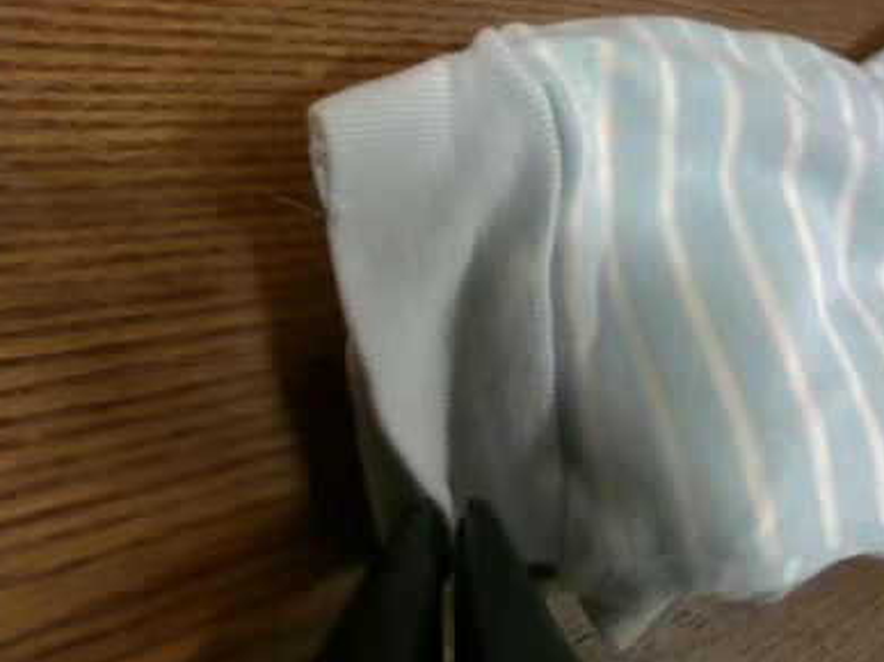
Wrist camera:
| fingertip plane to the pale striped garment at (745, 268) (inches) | 0.9 |
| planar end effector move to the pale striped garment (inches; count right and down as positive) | [+1.6, -1.1] |
